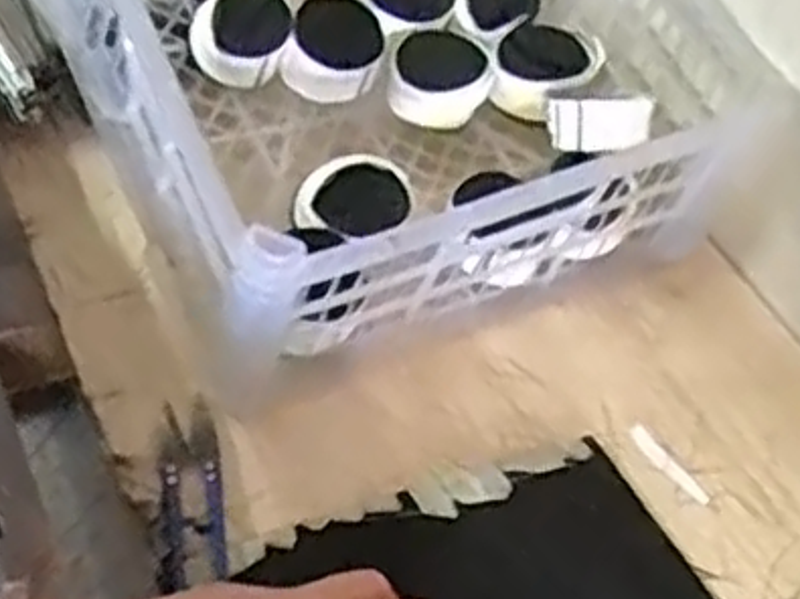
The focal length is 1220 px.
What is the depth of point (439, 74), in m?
0.63
